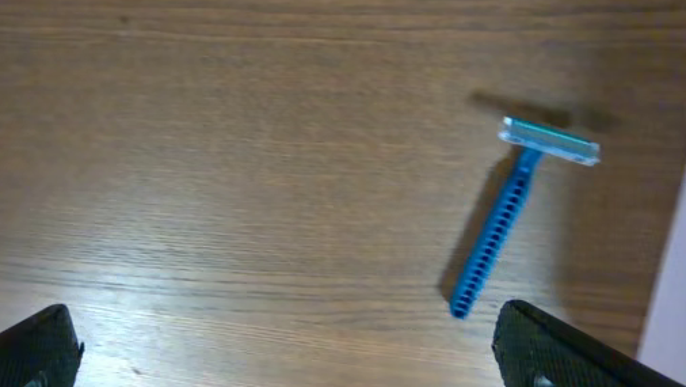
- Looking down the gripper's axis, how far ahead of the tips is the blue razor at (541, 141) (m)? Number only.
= 0.116
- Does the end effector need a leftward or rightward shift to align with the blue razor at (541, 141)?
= right
